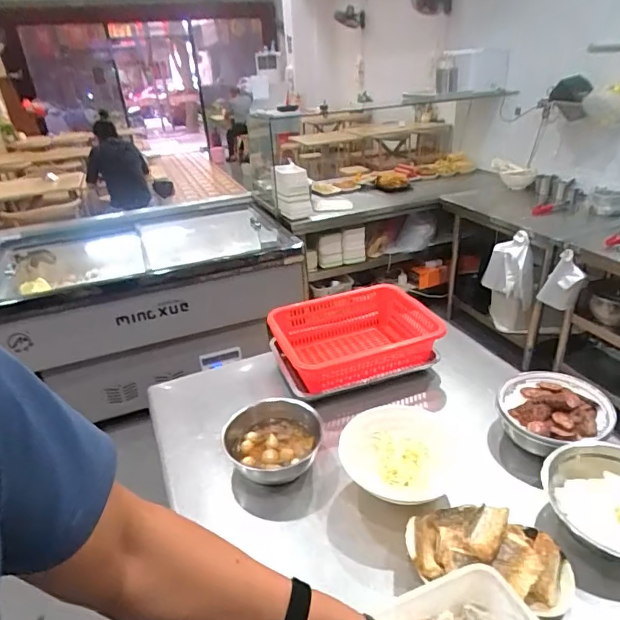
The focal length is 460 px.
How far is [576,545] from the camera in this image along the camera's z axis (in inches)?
29.26

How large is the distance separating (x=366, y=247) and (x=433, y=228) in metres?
0.401

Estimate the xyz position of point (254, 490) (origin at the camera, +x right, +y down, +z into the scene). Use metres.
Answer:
(-0.104, 0.337, 0.854)

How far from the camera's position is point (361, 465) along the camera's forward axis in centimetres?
86.6

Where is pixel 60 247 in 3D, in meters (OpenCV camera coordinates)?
(-1.310, -0.329, 2.399)

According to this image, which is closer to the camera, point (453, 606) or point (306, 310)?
point (453, 606)

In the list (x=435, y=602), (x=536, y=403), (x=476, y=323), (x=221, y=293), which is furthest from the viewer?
(x=476, y=323)

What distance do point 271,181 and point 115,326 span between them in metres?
1.182

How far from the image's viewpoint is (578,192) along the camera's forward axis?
2.211 m

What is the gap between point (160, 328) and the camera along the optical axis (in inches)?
78.77

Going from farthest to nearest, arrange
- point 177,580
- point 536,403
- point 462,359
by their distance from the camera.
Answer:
point 462,359 → point 536,403 → point 177,580

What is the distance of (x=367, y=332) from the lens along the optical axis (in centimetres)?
131.9

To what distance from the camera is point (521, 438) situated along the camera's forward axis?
905 millimetres

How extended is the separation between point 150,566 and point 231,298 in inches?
62.70

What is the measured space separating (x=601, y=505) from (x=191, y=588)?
0.680 meters

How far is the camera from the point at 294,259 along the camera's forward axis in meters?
2.074

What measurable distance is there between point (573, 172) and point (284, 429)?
2054 millimetres

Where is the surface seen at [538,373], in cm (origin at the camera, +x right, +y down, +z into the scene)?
(49.9, 14.0, 100.0)

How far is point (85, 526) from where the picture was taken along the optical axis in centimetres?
33.5

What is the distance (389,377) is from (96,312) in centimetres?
138.9

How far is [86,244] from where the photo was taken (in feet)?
7.538

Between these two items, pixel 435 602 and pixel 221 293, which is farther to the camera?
pixel 221 293

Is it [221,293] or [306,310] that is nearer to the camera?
[306,310]
